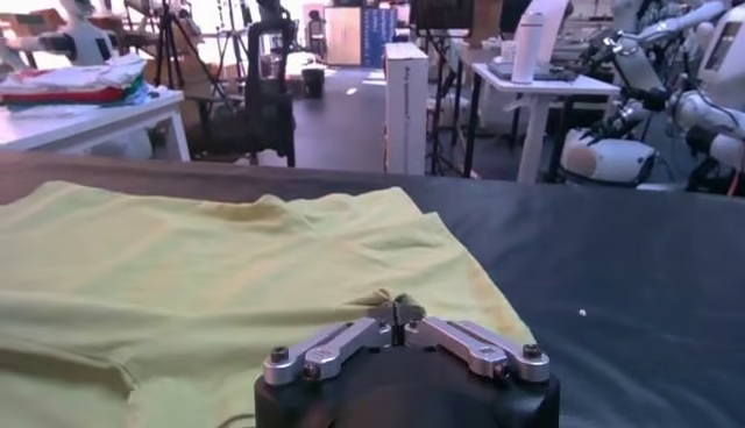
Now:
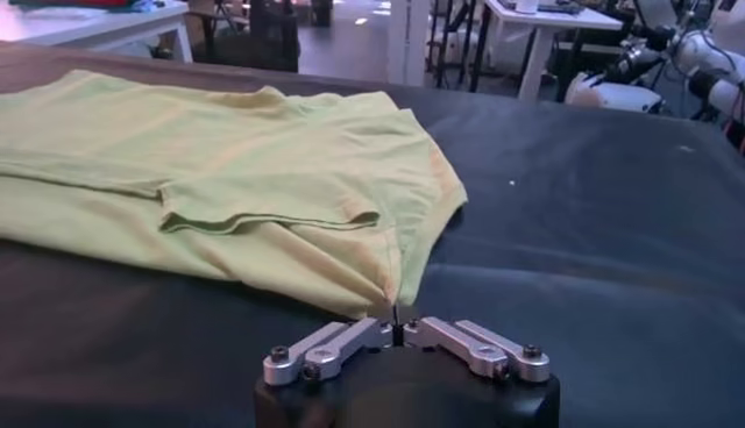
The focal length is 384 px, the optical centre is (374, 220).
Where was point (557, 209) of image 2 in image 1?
[653, 352]
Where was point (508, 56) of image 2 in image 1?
[498, 117]
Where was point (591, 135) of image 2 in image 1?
[648, 228]
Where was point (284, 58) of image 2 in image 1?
[280, 134]
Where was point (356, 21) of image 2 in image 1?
[347, 91]
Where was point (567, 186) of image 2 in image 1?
[651, 310]
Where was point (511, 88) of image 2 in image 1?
[504, 147]
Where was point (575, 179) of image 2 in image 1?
[656, 298]
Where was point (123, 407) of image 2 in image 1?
out of view
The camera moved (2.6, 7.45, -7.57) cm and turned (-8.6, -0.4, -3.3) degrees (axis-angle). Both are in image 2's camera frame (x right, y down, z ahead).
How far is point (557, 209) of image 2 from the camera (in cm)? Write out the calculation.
Match in image 1: (653, 352)
Lens distortion: small
Without the rotation = (653, 352) rotated by (8.6, 0.4, 3.3) degrees = (639, 306)
Disparity in y = 306 - 209 = 97 px
Pixels from centre = 306 - 220 = 86 px
Depth = (focal length × move down - pixels from centre × move ahead) / disparity = (384 × 7.45 - 86 × (-7.57)) / 97 = (2860.8 - (-651.02)) / 97 = 3511.82 / 97 = 36.2 cm
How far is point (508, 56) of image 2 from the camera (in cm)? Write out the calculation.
Match in image 1: (498, 117)
Lens distortion: small
Without the rotation = (498, 117) rotated by (8.6, 0.4, 3.3) degrees = (515, 60)
Disparity in x = 515 - 508 = 7 px, too small to triangulate
Depth ≈ 334.8 cm
